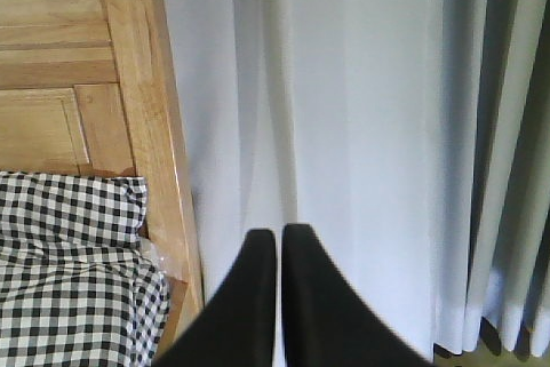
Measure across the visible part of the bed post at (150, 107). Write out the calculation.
Actual span ≈ 7.6 cm
Edge pixels: (125, 111), (178, 103)
Span in pixels = √((178 - 125)² + (111 - 103)²) = 54 px
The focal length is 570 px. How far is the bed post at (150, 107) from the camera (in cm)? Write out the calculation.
Distance = focal length × actual span / span in pixels = 570 × 7.6 / 54 = 80.2 cm
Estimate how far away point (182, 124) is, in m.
0.85
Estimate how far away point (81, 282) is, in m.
0.70
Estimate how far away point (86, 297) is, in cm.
68.6
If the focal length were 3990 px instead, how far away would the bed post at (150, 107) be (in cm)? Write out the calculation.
Distance = focal length × actual span / span in pixels = 3990 × 7.6 / 54 = 561.6 cm
